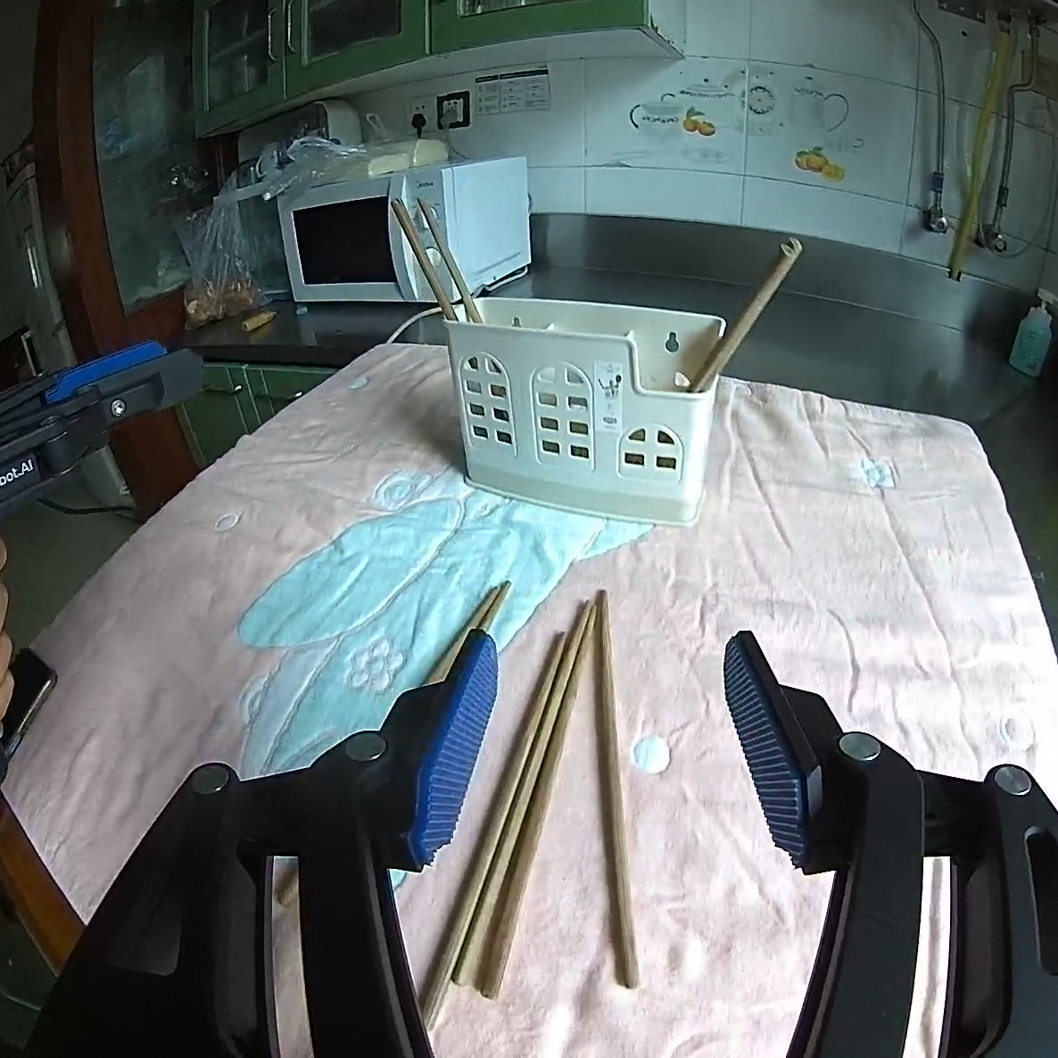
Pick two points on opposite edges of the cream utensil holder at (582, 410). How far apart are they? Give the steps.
True span ~ 15.9 cm
Opposite edges: (564, 510), (587, 302)
Span in pixels = sqrt((587 - 564)**2 + (510 - 302)**2) = 209 px
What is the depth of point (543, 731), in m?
0.271
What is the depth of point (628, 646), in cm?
32.3
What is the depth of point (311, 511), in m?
0.423
